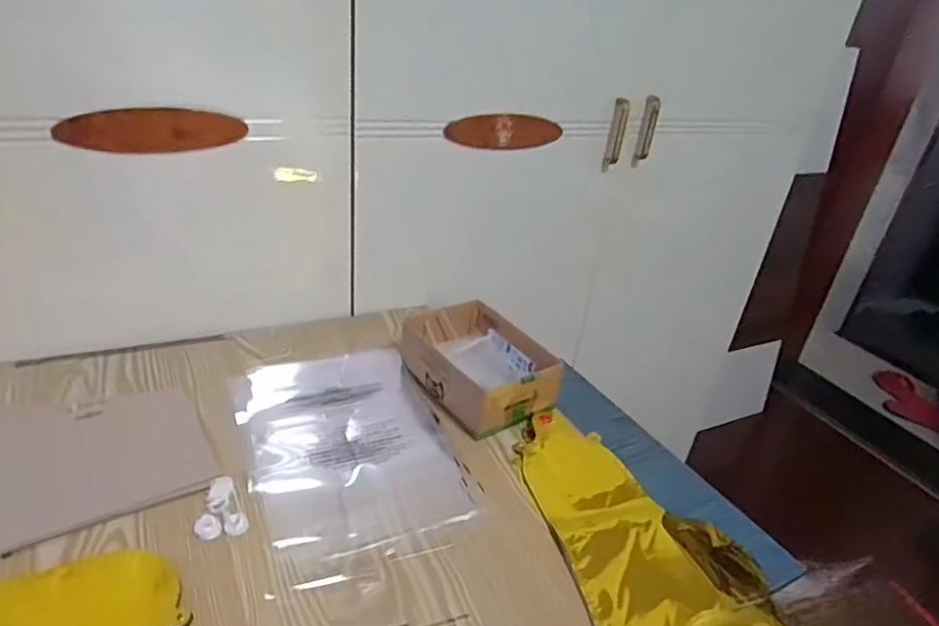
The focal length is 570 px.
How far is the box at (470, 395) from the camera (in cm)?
71.8
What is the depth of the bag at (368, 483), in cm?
61.9
